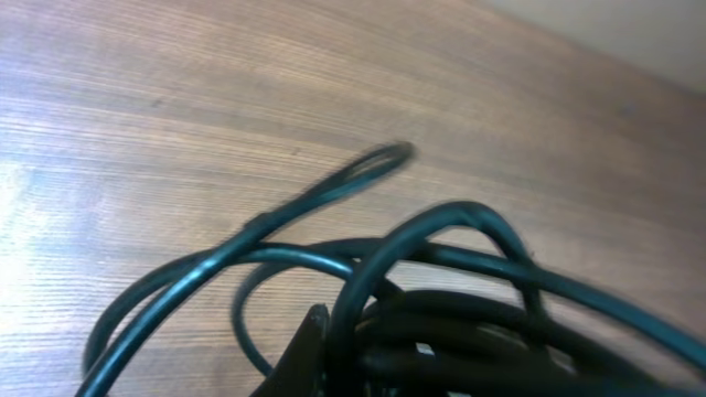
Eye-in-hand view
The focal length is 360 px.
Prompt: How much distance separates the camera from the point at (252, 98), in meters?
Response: 0.283 meters

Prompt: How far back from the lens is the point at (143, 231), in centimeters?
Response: 22.7 centimeters

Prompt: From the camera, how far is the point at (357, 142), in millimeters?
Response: 310 millimeters

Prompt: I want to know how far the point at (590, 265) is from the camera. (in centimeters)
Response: 38.5 centimeters

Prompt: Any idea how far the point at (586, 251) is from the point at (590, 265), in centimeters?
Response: 1.5 centimeters

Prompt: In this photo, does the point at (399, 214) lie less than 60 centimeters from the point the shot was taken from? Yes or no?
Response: Yes

